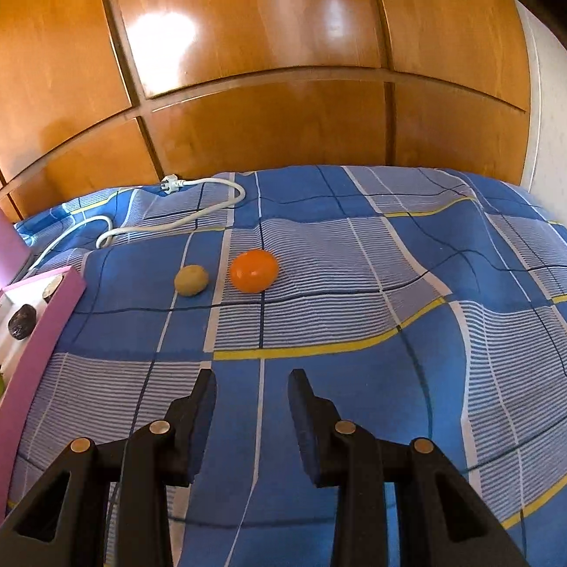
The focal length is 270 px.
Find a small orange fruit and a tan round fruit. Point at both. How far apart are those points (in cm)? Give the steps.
Small orange fruit: pixel (253, 270), depth ≈ 20.1 cm
Tan round fruit: pixel (192, 278), depth ≈ 21.7 cm
Difference across the image ≈ 5.0 cm
Depth difference = 21.7 − 20.1 = 1.6 cm
Distance = √(difference across the image² + depth difference²) = √(5.0² + 1.6²) = 5.2 cm
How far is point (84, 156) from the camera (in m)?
0.357
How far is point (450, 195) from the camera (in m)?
0.258
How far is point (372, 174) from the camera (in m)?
0.325
